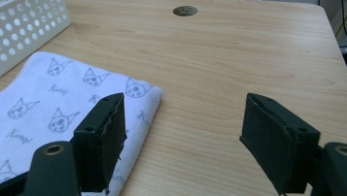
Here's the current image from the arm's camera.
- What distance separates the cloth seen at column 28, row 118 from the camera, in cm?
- About 19.7 centimeters.
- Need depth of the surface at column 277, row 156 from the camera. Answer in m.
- About 0.076 meters.
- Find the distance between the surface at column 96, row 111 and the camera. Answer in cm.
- About 8.1 centimeters.
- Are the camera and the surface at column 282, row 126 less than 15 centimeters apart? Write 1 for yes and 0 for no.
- 1
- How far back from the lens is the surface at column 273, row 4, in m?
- About 0.421 meters.
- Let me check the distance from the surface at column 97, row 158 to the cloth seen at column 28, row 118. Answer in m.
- About 0.172 meters.
